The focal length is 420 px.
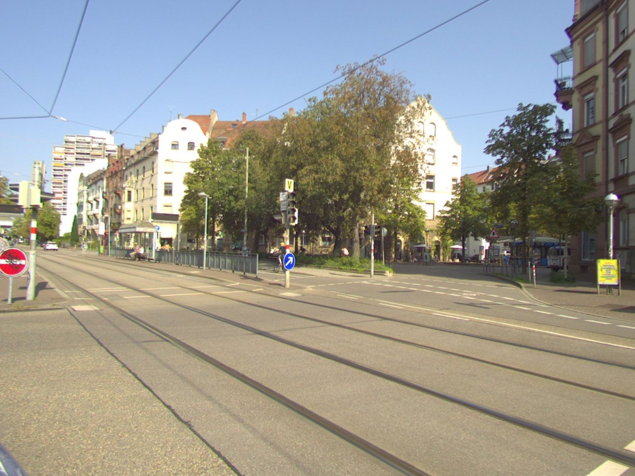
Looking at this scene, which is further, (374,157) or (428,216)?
(428,216)

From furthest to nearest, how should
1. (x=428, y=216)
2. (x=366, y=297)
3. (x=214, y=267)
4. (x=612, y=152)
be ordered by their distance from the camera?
(x=428, y=216)
(x=612, y=152)
(x=214, y=267)
(x=366, y=297)

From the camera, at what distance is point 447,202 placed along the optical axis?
5436 cm

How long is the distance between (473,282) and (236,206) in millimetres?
25444

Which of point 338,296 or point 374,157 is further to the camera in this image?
point 374,157

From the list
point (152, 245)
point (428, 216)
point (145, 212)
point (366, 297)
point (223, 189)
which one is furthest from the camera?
point (145, 212)

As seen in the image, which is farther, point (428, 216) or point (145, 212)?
point (145, 212)

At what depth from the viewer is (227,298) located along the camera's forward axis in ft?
37.9

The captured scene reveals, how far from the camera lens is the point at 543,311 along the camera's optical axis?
1047cm

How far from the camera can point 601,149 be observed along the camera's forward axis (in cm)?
2450

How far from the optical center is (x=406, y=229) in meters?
43.2

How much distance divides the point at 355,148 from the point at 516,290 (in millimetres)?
13354

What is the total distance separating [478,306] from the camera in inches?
425

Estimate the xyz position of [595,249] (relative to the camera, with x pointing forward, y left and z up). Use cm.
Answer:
(2567, -1711, -67)

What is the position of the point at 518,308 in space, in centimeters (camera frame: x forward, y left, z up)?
(1111, -535, -181)

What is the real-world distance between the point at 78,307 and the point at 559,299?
13.8m

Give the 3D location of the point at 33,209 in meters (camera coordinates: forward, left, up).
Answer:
(9.92, 6.75, 0.66)

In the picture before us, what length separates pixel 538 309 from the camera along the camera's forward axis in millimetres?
10851

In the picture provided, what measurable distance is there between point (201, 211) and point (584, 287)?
1488 inches

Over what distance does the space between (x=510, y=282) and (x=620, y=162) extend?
31.5 feet

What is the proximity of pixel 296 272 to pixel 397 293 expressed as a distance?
13.4m

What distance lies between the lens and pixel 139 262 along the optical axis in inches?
1265

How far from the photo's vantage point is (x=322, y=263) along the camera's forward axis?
92.7ft
